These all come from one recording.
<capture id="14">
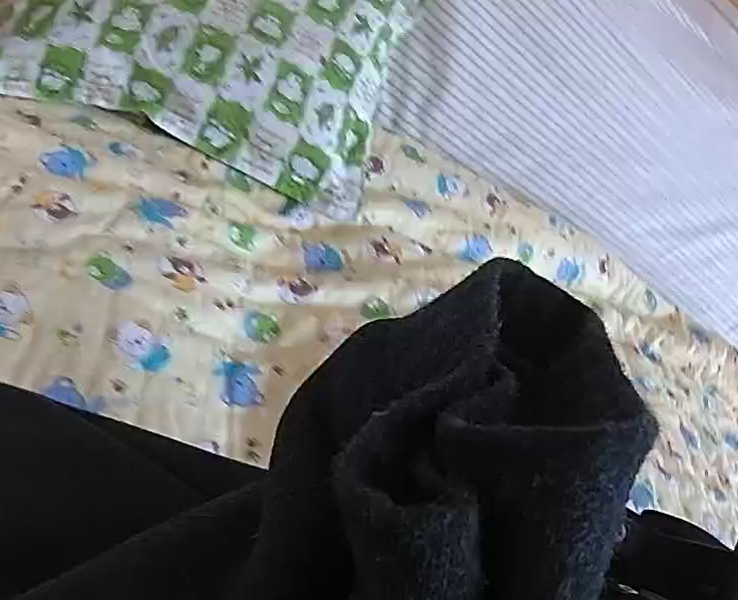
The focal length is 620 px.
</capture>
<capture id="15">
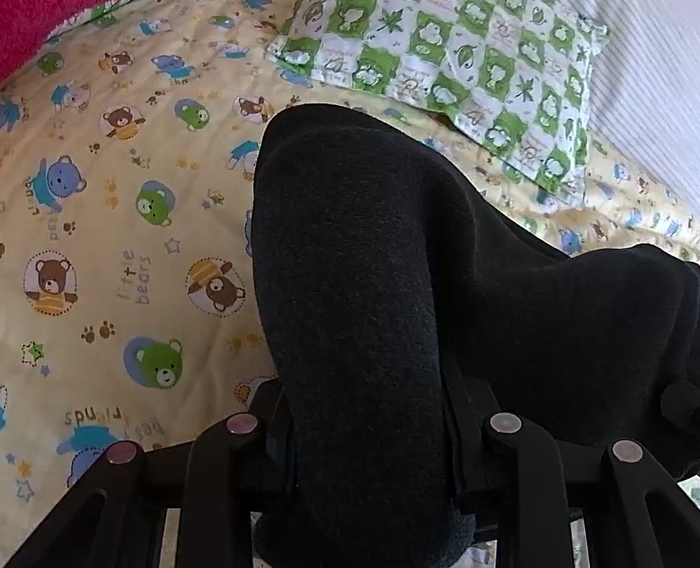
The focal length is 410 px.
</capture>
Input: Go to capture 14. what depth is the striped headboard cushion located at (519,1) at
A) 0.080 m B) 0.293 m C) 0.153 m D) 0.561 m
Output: D
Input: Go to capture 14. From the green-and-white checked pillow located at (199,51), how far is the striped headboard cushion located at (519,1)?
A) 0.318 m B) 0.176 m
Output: A
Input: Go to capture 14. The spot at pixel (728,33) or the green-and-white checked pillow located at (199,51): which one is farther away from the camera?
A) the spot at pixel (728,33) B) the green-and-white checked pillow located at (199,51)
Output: A
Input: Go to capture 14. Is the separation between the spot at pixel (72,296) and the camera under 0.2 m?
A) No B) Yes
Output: A
